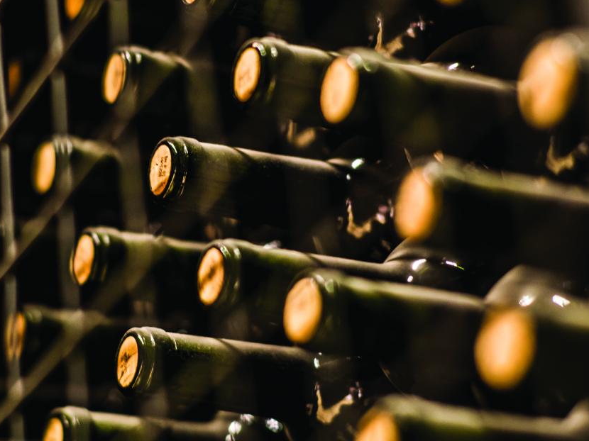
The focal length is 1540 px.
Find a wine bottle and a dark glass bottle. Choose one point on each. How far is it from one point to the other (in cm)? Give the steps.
Wine bottle: pixel (279, 269), depth ≈ 61.6 cm
Dark glass bottle: pixel (248, 378), depth ≈ 62.9 cm
Gap across the image ≈ 4.7 cm
Depth gap = 62.9 − 61.6 = 1.3 cm
Total distance = √(gap across the image² + depth gap²) = √(4.7² + 1.3²) = 4.9 cm
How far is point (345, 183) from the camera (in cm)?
64.5
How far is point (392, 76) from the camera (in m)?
0.552
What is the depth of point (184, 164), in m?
0.609
